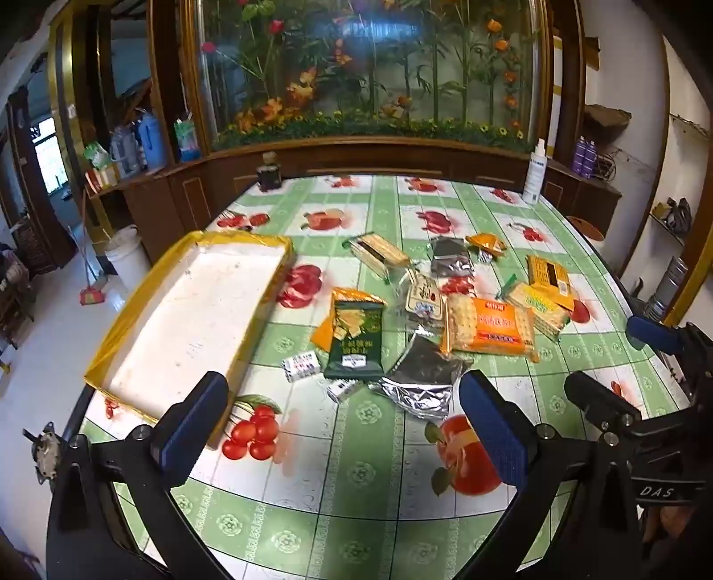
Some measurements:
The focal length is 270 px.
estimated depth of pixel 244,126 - 118.5 cm
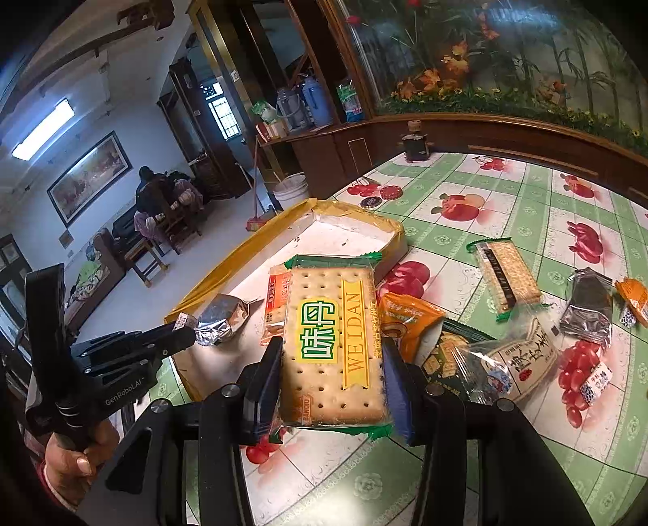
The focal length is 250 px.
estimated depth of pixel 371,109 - 117.0 cm
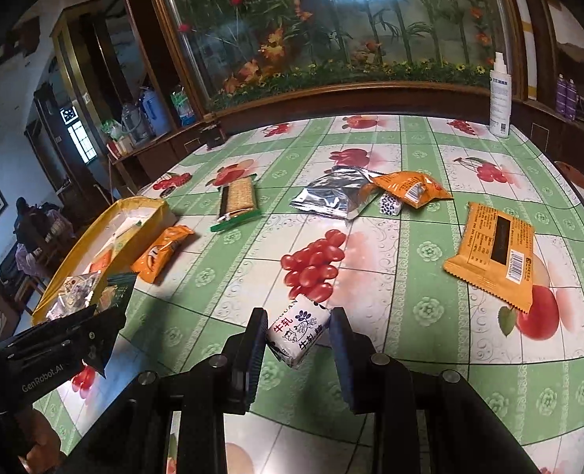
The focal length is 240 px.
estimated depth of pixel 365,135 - 39.3 cm
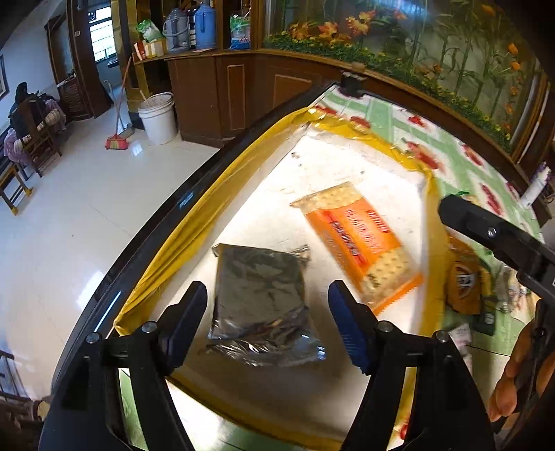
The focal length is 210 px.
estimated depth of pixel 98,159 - 149.2 cm
